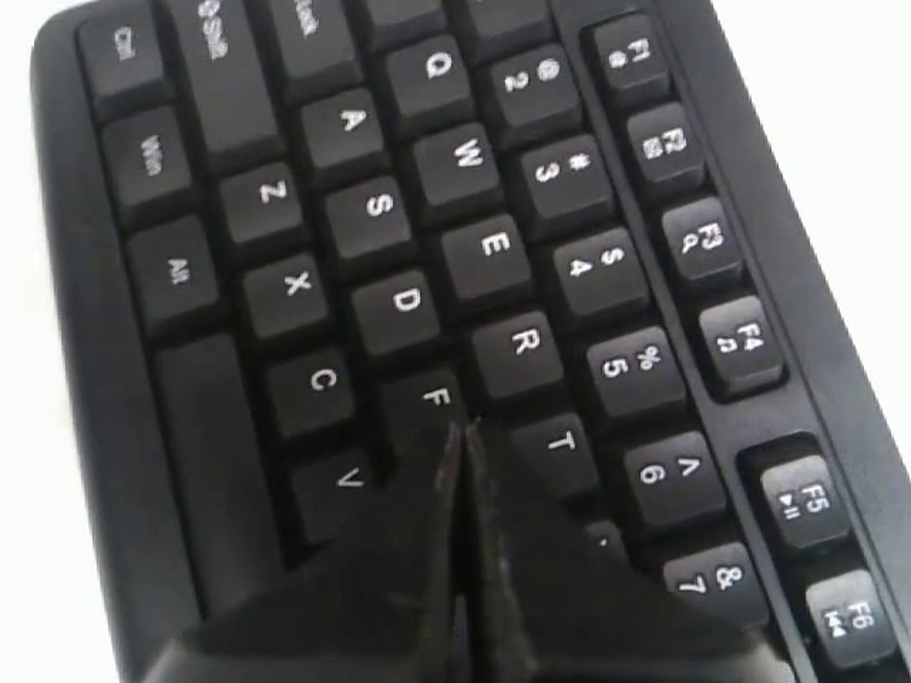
required lateral move for the keyboard at (373, 214): Left.
sensor-to-keyboard at (373, 214) distance: 5.2 inches.
fingers-to-keyboard at (373, 214) vertical offset, tool frame: Up by 1.8 inches.
